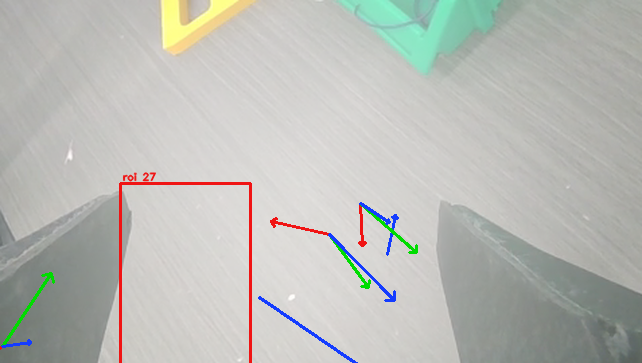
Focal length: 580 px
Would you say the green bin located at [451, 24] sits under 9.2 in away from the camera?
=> nope
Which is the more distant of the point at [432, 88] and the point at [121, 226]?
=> the point at [432, 88]
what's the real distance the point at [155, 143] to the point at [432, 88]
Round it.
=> about 10 in
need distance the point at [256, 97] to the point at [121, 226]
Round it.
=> about 14 in
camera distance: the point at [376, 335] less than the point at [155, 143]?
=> yep
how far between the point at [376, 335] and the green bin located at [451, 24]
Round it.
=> about 8 in
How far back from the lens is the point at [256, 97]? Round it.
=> about 19 in
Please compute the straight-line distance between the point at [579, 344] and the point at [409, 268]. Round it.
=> about 13 in
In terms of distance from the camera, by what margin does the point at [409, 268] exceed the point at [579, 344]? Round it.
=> about 13 in
